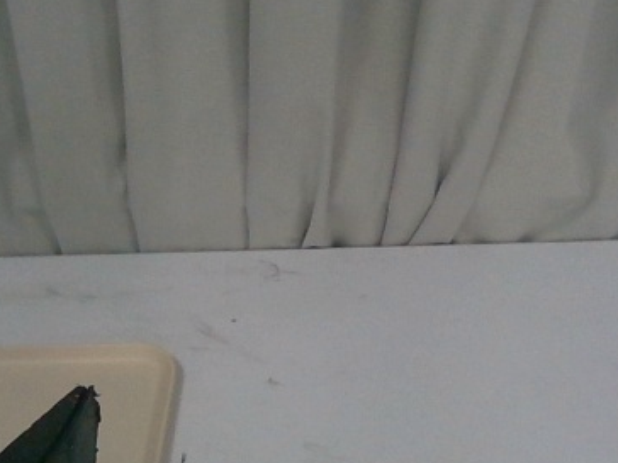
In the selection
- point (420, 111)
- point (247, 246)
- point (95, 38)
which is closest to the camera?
point (95, 38)

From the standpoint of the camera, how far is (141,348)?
1.595ft

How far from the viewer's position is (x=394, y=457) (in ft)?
1.356

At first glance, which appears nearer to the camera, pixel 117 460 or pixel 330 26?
pixel 117 460

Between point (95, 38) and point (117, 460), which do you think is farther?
point (95, 38)

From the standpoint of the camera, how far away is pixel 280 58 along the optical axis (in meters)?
0.494

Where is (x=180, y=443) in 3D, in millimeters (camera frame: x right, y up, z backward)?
(-80, -133, -420)

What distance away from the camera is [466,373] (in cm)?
47.9

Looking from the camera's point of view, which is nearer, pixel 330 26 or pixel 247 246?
pixel 330 26

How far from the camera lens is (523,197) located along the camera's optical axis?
59.6cm

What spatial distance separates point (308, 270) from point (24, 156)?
0.830 feet

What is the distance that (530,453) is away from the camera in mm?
416

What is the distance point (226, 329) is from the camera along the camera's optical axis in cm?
52.0

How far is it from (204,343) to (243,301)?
6.1 centimetres

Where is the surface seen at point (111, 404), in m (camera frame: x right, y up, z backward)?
(-0.133, -0.116, -0.449)

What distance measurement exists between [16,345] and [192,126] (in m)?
0.213

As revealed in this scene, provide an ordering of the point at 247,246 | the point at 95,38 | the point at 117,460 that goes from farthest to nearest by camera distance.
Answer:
the point at 247,246, the point at 95,38, the point at 117,460

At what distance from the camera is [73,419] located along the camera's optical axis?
88 millimetres

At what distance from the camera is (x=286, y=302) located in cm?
55.1

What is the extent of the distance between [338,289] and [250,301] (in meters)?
0.075

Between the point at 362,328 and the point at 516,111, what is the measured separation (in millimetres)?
213

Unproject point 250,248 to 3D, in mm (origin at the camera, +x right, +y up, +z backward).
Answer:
(-54, -16, -617)

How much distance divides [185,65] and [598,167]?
1.162ft
